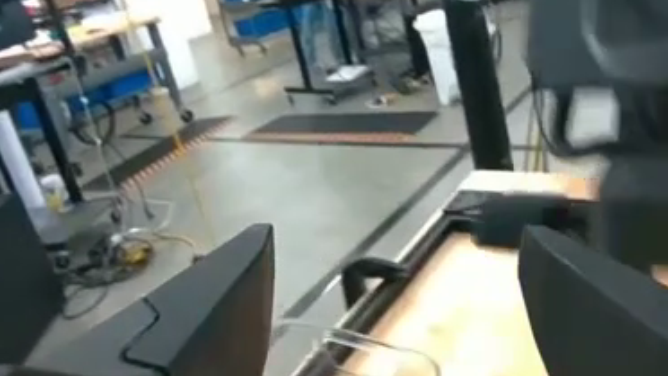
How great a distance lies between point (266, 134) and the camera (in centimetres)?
436.3

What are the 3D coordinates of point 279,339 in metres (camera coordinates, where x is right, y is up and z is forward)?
(-0.187, -0.516, 2.046)

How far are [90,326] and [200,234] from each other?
74.8cm

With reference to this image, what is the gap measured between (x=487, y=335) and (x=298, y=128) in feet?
12.41

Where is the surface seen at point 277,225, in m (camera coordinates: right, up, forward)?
(-0.281, -0.185, 2.943)

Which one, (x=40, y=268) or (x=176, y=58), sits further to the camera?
(x=176, y=58)

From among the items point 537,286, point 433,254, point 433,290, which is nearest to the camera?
point 537,286

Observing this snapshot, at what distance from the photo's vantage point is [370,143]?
146.36 inches

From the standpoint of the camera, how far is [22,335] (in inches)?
91.32

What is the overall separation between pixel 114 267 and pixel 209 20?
145.91 inches

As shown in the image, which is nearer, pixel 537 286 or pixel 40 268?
pixel 537 286

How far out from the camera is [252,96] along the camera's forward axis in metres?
5.46

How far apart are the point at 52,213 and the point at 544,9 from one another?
3640mm

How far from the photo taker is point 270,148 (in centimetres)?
406.1

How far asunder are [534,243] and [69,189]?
3.68 meters

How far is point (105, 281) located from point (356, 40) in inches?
122.36

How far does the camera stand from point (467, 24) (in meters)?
1.88

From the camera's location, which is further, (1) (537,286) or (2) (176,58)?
(2) (176,58)

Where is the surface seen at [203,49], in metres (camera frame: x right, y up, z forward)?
(-1.328, 1.417, 5.891)

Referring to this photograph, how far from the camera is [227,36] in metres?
6.04

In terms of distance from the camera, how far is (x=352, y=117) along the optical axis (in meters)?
4.26

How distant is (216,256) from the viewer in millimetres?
91

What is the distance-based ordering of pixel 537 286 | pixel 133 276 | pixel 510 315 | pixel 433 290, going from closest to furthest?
pixel 537 286 → pixel 510 315 → pixel 433 290 → pixel 133 276
